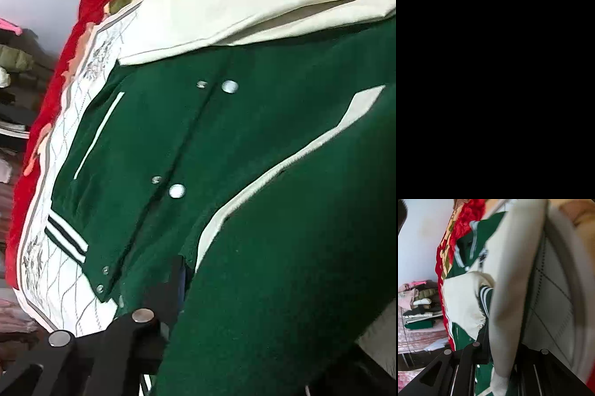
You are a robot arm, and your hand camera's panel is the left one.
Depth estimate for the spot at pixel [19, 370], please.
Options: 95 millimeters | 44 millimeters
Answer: 44 millimeters
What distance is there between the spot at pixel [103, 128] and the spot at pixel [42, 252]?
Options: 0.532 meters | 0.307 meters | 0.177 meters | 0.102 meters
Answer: 0.307 meters
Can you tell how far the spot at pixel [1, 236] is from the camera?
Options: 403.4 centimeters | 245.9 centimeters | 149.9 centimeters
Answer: 149.9 centimeters
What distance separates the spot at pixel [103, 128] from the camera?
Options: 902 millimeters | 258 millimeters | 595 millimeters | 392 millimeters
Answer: 392 millimeters
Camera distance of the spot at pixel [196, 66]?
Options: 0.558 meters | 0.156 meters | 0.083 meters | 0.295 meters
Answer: 0.295 meters
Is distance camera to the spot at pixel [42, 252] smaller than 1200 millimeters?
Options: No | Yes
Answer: Yes
